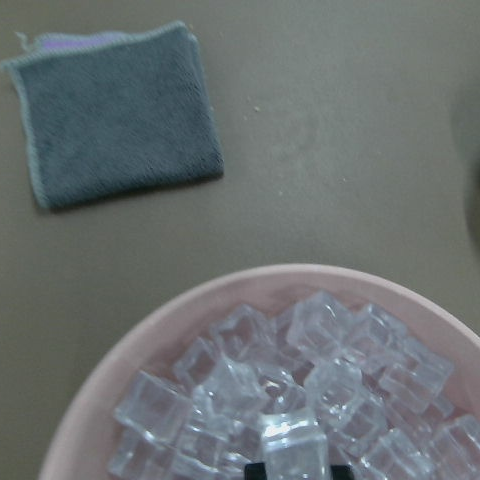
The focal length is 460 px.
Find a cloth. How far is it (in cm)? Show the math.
Location: (117, 109)
Opposite edges: (22, 125), (205, 87)
Span in pixels = sqrt((205 - 22)^2 + (125 - 87)^2) = 187 px
Physical span ≈ 12.7 cm
Depth = focal length * physical span / span in pixels = 460 * 12.7 / 187 = 31.2 cm
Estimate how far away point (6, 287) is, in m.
0.28
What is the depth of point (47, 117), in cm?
31.3
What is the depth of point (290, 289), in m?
0.20
